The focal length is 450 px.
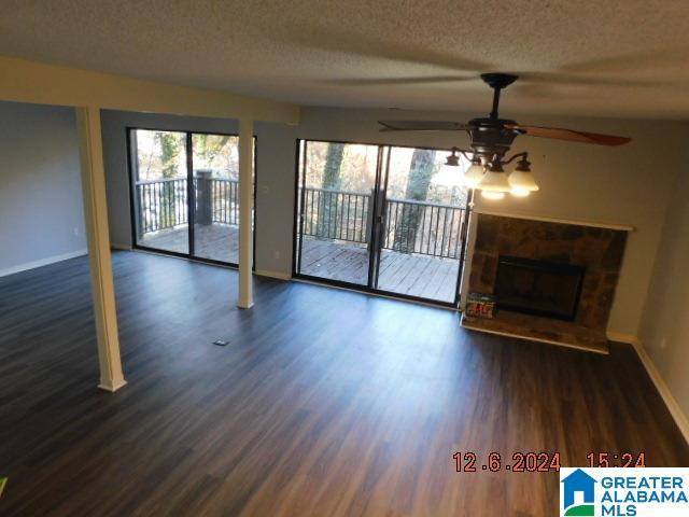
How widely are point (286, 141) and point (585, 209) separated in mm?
3500

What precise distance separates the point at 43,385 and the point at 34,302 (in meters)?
1.86

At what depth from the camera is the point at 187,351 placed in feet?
13.3

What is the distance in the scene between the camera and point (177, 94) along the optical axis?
11.4 ft

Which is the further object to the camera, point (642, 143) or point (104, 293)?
point (642, 143)

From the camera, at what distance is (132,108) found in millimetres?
3141

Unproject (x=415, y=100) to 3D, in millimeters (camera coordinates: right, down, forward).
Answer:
(556, -1243, 3584)

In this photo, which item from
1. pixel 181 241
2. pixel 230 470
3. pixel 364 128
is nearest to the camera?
pixel 230 470

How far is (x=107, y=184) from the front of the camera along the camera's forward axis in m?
6.82

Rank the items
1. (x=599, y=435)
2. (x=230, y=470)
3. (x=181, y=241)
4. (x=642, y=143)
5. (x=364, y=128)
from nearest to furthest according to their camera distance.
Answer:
(x=230, y=470), (x=599, y=435), (x=642, y=143), (x=364, y=128), (x=181, y=241)

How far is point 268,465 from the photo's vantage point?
2795mm

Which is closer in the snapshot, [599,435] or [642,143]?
[599,435]

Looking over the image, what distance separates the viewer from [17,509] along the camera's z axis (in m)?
2.38

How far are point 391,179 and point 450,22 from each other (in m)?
4.47

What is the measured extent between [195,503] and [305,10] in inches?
98.2

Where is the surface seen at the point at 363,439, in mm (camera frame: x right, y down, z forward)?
(128, 1231, 3086)

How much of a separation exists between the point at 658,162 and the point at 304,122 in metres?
3.78

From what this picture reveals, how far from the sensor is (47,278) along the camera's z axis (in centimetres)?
560

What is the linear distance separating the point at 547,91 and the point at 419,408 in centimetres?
235

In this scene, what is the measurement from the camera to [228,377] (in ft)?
12.2

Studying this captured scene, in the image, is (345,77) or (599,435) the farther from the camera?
(599,435)

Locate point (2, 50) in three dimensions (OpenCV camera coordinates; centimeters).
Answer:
(-152, -92, 202)

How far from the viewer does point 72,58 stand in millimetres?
2203
